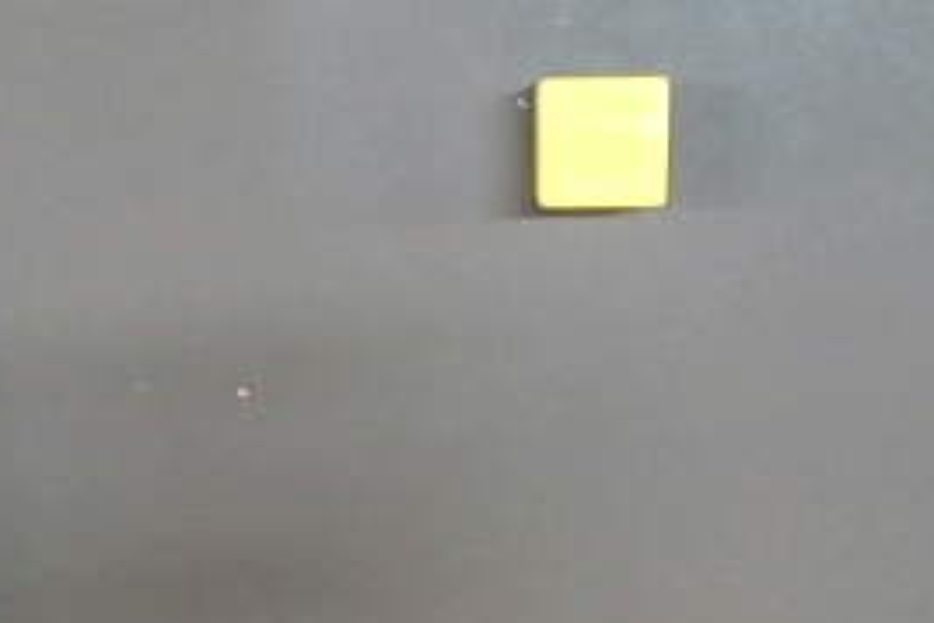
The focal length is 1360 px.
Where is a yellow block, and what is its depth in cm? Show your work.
Position in the image: (603, 124)
Endpoints: (536, 143), (666, 143)
Size in pixels = 666 - 536 = 130 px
Real size ≈ 5.0 cm
Distance from the camera = focal length × real size / size in pixels = 1360 × 5.0 / 130 = 52.3 cm
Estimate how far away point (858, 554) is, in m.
0.608
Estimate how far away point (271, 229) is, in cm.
58.5
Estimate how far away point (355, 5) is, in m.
0.561
